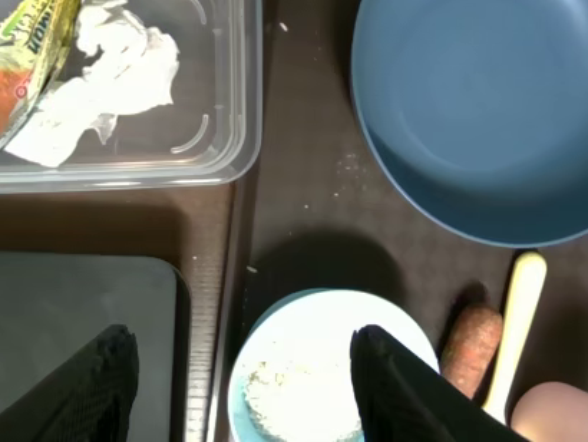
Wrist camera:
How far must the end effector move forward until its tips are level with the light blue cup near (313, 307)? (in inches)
5.4 in or so.

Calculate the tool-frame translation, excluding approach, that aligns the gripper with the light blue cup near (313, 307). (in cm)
You'd move 4.1 cm to the right and 10.8 cm down.

